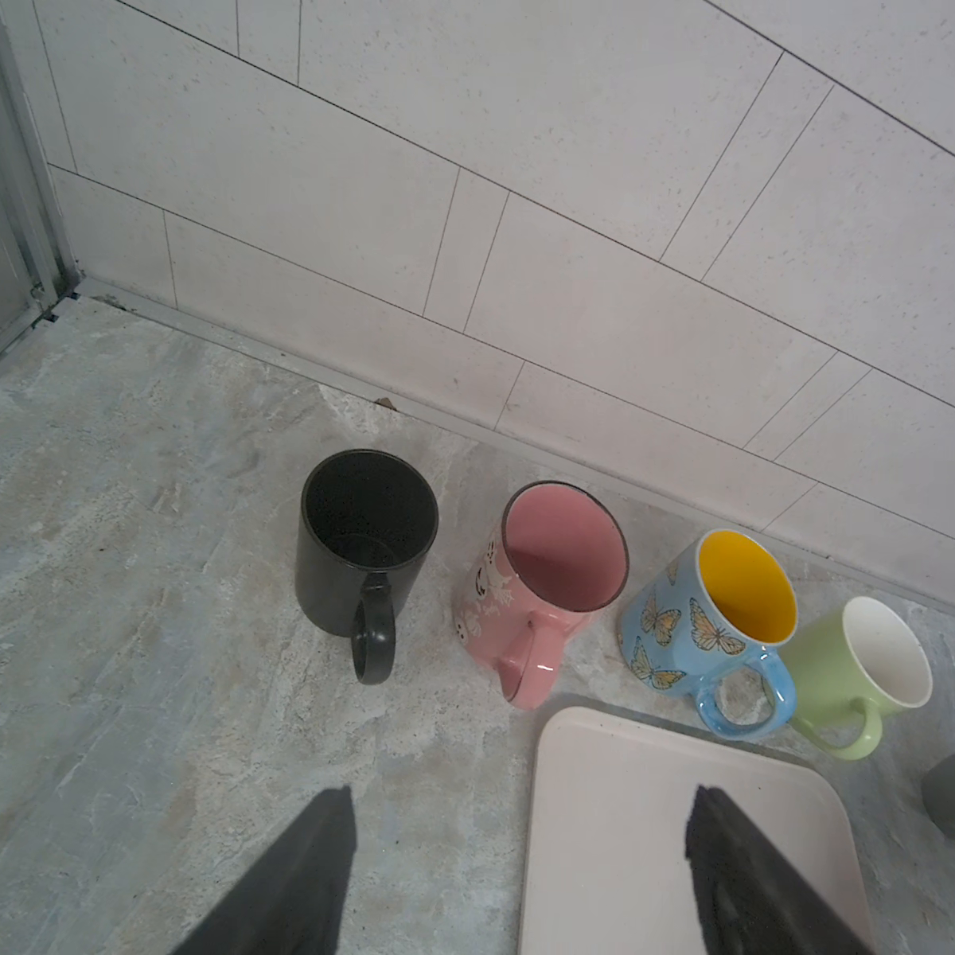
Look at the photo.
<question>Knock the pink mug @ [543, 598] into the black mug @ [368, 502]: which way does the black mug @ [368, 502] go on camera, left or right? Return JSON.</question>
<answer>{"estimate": "left"}</answer>
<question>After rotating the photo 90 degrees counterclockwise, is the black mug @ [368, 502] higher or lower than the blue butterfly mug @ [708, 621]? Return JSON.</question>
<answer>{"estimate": "lower"}</answer>
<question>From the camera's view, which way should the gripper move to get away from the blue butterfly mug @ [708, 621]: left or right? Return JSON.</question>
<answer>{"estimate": "left"}</answer>
